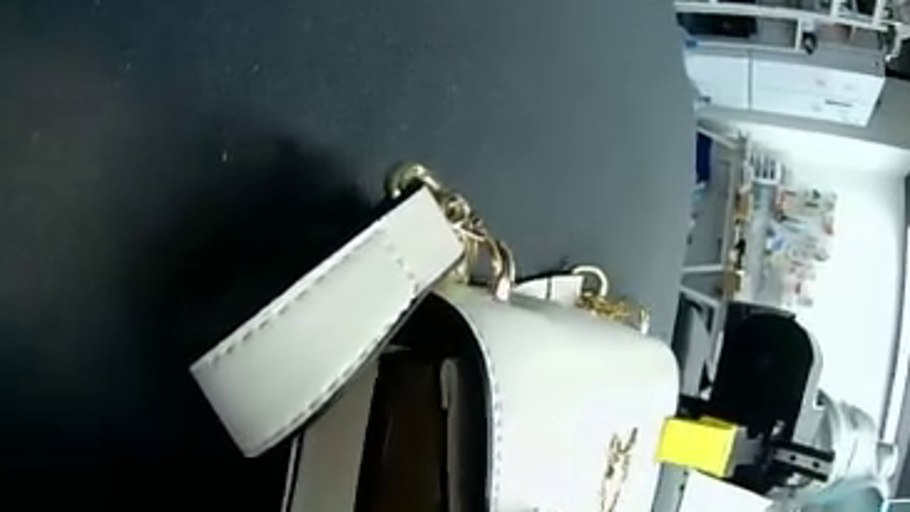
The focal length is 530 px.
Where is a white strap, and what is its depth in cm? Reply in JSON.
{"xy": [324, 324], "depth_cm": 8.3}
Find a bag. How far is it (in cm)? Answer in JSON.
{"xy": [558, 416], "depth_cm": 13.0}
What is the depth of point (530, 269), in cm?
22.8
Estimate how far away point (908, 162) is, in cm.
346.7
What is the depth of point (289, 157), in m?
0.102
